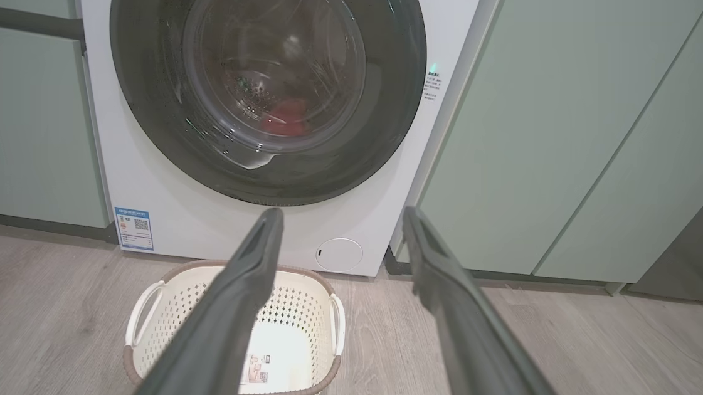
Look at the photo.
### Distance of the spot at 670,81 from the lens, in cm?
59.5 cm

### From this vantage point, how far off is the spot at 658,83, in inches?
23.4 in

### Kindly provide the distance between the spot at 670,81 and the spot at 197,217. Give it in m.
1.037 m

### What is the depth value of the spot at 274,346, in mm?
608 mm

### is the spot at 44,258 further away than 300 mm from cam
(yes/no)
yes

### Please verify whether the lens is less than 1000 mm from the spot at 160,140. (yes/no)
yes

